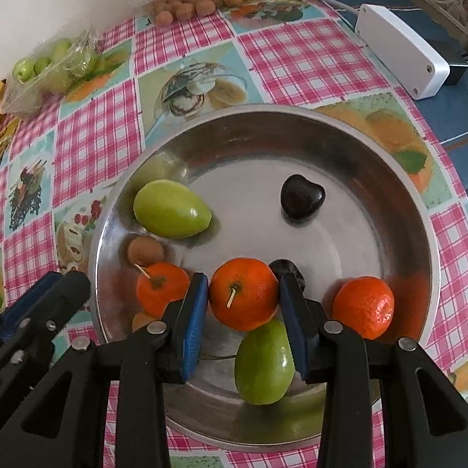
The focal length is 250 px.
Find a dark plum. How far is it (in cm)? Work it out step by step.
Position in the image: (302, 196)
Endpoints: (280, 191), (318, 211)
Span in pixels = √((318 − 280)² + (211 − 191)²) = 43 px
True span ≈ 2.8 cm
Distance = focal length × true span / span in pixels = 250 × 2.8 / 43 = 16.3 cm
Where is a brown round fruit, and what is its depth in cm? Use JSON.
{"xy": [145, 249], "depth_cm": 16.7}
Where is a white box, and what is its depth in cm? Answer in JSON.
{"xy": [403, 51], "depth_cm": 16.9}
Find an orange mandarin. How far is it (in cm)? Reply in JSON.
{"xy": [242, 302], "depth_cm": 11.8}
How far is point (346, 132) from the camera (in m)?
0.154
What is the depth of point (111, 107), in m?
0.242
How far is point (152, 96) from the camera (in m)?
0.234
